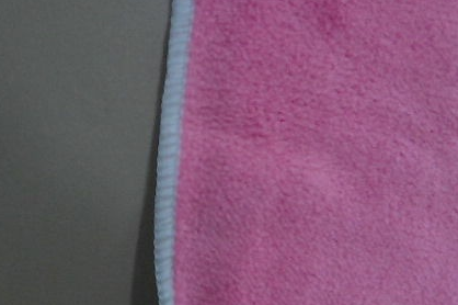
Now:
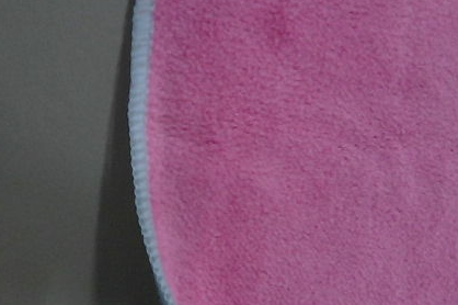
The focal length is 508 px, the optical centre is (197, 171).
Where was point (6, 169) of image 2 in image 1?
[39, 163]
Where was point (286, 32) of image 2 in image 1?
[338, 17]
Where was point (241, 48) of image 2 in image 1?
[290, 34]
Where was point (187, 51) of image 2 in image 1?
[231, 37]
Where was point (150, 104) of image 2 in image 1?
[188, 95]
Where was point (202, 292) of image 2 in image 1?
[246, 297]
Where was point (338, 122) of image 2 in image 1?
[392, 114]
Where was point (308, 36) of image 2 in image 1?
[361, 21]
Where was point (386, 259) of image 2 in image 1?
[442, 263]
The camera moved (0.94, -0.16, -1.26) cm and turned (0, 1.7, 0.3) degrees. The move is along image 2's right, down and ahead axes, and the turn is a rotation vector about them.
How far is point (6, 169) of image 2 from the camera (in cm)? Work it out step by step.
Same point in image 1: (39, 163)
Lens distortion: small
Without the rotation = (39, 163) rotated by (0, -1.7, -0.3) degrees = (22, 164)
Parallax in x = 22 − 6 = 16 px
Pixels from centre = 22 − 197 = -175 px
Depth = (focal length × move right − pixels from centre × move ahead) ÷ parallax = (508 × 0.94 − (-175) × (-1.26)) ÷ 16 = (477.52 − 220.5) ÷ 16 = 257.02 ÷ 16 = 16.1 cm
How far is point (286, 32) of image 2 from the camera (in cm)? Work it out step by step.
Same point in image 1: (338, 17)
Lens distortion: small
Without the rotation = (338, 17) rotated by (0, -1.7, -0.3) degrees = (321, 17)
Parallax in x = 321 − 286 = 35 px
Pixels from centre = 321 − 197 = 124 px
Depth = (focal length × move right − pixels from centre × move ahead) ÷ parallax = (508 × 0.94 − 124 × (-1.26)) ÷ 35 = (477.52 − (-156.24)) ÷ 35 = 633.76 ÷ 35 = 18.1 cm
